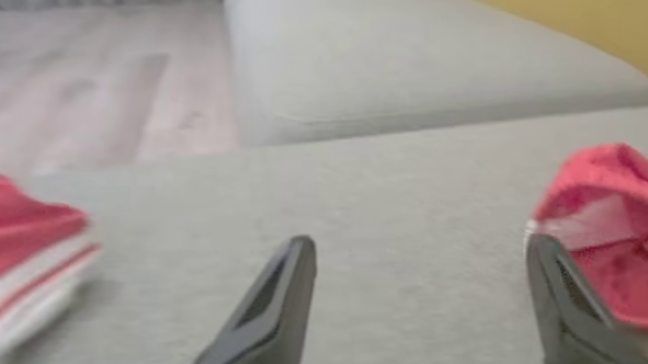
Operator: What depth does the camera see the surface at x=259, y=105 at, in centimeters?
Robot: 69.7 centimeters
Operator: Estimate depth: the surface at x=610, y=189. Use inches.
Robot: 8.0 inches
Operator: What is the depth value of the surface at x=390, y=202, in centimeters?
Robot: 32.4 centimeters
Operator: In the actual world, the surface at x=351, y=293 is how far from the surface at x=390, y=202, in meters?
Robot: 0.088 meters
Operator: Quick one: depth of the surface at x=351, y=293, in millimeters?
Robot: 250 millimeters
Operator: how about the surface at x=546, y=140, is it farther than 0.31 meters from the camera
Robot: yes
